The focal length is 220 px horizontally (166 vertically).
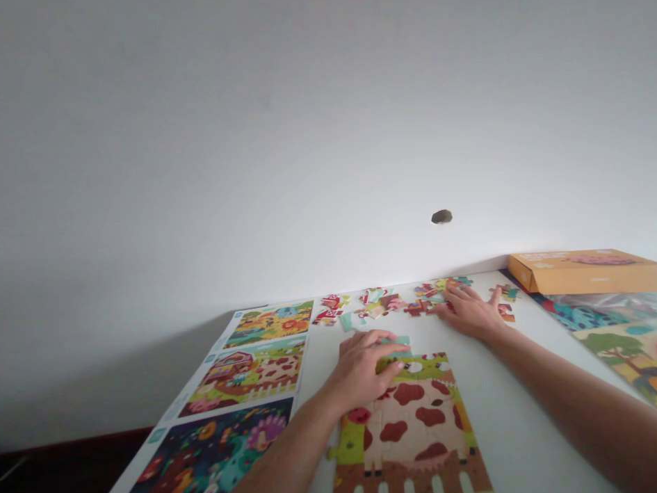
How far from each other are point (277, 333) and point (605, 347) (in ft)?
1.809

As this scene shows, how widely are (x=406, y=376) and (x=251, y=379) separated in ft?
0.792

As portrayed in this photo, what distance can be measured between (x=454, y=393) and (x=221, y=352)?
1.334ft

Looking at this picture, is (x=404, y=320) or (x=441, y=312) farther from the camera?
(x=404, y=320)

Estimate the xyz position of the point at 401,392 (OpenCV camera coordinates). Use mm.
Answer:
(98, 261, 279)

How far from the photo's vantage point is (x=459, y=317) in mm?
321

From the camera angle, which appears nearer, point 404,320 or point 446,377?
point 446,377

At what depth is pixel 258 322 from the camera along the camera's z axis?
0.525m

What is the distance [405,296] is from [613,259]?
16.88 inches

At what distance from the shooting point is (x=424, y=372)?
290mm

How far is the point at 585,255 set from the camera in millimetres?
310

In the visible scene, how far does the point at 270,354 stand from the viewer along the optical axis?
0.426 m

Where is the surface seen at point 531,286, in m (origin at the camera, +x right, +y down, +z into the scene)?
(0.389, 0.105, 0.325)

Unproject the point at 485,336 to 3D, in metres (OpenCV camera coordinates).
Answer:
(0.233, 0.183, 0.274)

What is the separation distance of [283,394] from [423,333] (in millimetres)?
231

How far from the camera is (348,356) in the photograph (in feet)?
1.025

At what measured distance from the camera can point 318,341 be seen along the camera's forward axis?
41.7cm

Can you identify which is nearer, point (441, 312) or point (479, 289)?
point (441, 312)

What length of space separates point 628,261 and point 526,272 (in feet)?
0.603

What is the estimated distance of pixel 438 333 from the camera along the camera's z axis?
0.340 meters

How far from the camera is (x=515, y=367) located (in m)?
0.222
